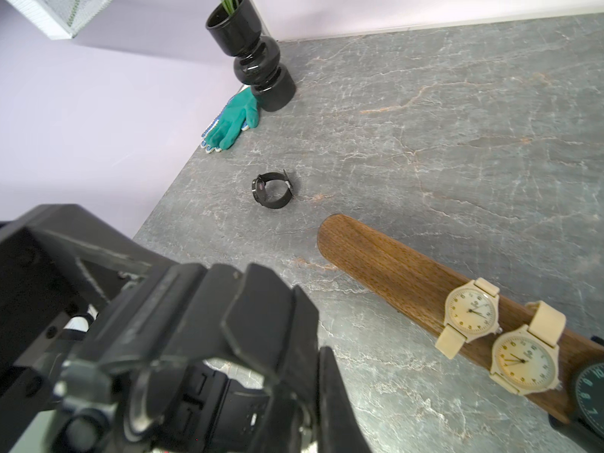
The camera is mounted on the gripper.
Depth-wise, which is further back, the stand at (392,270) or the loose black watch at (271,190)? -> The loose black watch.
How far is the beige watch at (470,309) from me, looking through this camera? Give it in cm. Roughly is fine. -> Roughly 18 cm.
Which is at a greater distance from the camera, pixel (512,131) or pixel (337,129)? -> Pixel (337,129).
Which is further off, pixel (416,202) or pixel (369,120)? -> Pixel (369,120).
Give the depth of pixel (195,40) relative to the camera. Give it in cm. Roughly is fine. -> Roughly 61 cm.
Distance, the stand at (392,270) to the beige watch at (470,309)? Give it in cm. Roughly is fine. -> Roughly 6 cm.
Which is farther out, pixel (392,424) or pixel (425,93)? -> Pixel (425,93).
